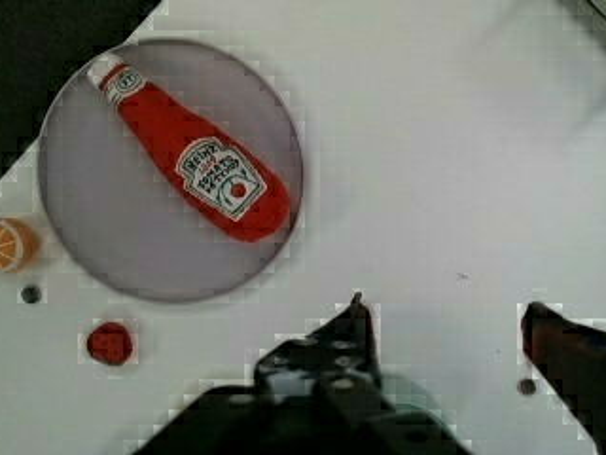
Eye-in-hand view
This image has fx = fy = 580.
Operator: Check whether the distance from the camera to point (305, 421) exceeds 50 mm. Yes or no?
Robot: yes
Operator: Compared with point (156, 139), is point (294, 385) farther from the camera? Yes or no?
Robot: no
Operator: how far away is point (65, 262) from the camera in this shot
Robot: 589 mm
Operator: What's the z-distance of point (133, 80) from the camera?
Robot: 539 mm
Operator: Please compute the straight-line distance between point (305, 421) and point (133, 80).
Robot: 492 mm
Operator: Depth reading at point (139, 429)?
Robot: 584 mm
